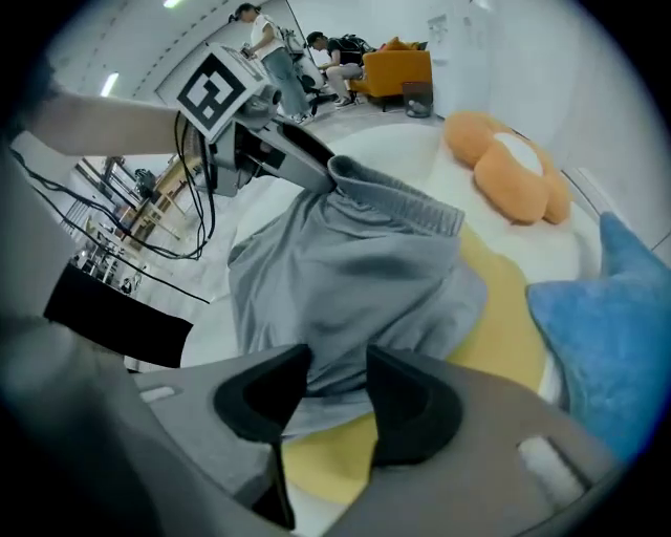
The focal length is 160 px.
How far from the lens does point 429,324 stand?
0.337ft

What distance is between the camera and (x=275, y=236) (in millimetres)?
162

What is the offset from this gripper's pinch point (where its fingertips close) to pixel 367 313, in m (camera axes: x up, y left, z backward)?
(0.023, -0.030, 0.000)

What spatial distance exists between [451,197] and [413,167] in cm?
9.1

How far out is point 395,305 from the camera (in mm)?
106

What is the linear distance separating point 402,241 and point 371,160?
0.225 metres

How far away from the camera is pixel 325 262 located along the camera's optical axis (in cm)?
12.6

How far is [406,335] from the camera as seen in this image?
0.341 ft

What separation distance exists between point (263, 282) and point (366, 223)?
0.371 ft

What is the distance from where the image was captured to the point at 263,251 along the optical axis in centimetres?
16.1

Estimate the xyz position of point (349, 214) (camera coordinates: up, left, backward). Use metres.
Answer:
(0.051, -0.013, -0.137)

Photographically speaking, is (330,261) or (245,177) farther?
(245,177)

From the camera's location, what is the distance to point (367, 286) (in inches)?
4.48

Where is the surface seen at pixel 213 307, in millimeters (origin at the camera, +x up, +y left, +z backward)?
(-67, 220, -241)

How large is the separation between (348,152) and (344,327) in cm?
32.2

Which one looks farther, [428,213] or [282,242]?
[282,242]

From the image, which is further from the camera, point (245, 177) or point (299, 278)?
point (245, 177)

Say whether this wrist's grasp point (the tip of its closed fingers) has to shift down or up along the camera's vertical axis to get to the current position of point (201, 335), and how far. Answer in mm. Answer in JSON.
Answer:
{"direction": "down", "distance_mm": 59}

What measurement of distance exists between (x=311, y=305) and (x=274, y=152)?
14.8cm

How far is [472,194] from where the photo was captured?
0.639 ft

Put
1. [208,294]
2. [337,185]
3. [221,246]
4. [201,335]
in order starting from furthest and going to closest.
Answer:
[221,246], [208,294], [201,335], [337,185]

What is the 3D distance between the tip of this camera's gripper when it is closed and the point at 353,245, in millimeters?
77

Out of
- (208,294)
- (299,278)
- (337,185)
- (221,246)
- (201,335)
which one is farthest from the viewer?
(221,246)

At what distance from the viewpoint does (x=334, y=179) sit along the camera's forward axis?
14.6 centimetres

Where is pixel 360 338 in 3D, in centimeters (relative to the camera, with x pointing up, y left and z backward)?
(-4.6, -1.7, -10.3)

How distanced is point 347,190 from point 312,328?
131 mm

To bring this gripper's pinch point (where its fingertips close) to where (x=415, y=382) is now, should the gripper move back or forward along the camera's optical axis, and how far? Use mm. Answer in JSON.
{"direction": "back", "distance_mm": 58}
